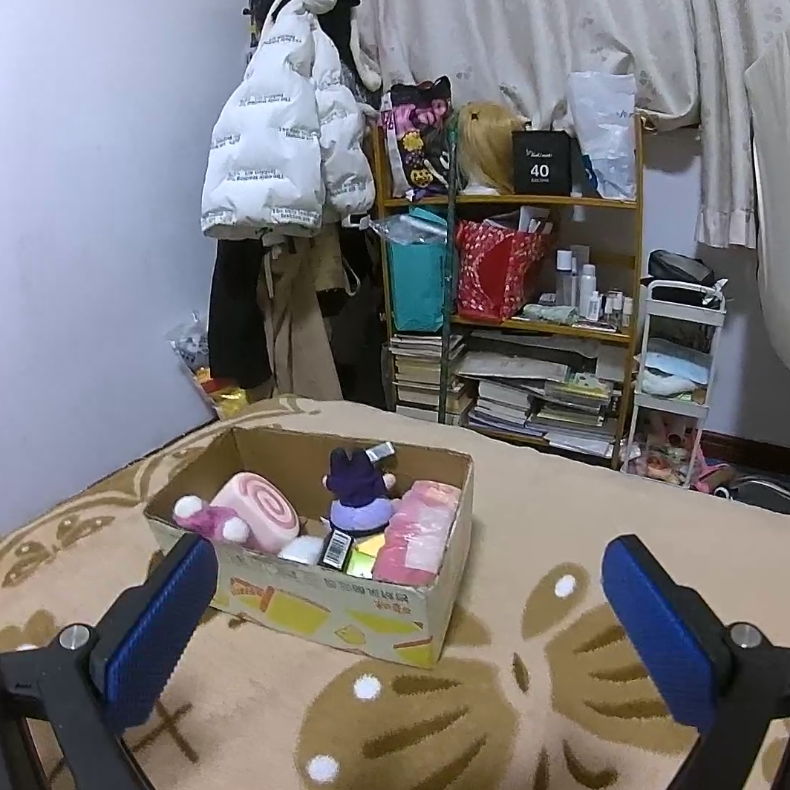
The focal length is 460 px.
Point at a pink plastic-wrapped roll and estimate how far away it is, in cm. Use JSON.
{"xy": [410, 557], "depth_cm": 31.1}
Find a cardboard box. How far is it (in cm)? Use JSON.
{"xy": [389, 621], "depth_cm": 28.9}
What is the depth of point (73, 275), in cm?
99.7
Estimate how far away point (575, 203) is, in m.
0.96
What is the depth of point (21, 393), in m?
0.93
